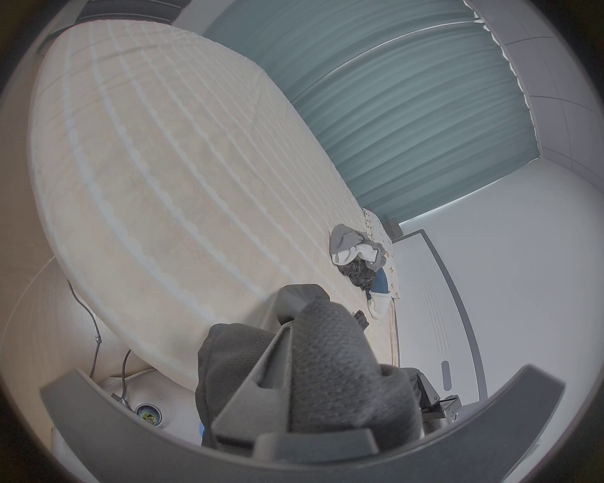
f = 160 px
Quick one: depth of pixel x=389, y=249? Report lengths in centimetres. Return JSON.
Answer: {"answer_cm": 129.4}
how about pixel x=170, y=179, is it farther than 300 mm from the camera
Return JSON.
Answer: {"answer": false}
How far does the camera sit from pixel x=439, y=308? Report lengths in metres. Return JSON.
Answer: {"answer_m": 0.747}
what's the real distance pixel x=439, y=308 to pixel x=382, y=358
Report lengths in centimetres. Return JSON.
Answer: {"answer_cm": 50.8}
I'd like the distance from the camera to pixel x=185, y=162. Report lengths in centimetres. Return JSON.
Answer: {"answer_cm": 21.7}
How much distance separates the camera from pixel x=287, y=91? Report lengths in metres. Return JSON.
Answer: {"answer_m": 1.233}
